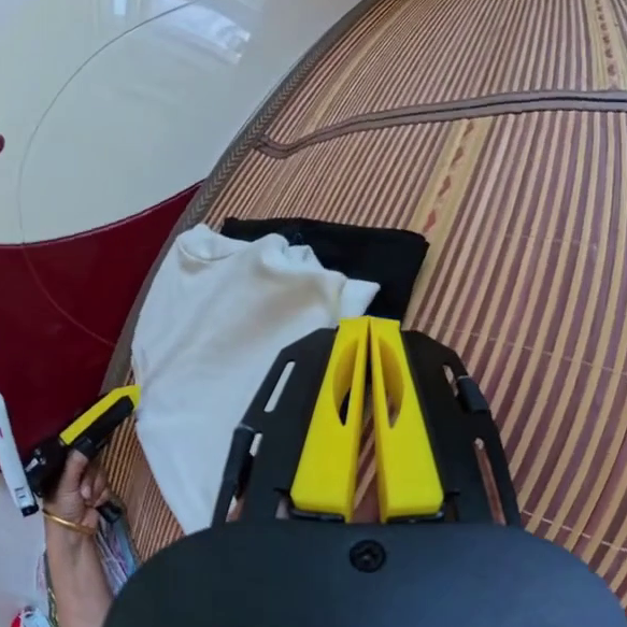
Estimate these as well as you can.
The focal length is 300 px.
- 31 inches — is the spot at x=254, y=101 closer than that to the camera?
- yes
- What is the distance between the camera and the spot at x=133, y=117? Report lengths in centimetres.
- 42.7 centimetres
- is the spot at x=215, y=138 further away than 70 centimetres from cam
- no
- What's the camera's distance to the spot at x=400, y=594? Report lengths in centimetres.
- 3.5 centimetres
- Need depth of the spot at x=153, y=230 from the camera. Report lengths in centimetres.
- 48.9 centimetres
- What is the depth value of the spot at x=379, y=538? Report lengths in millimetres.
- 44 millimetres
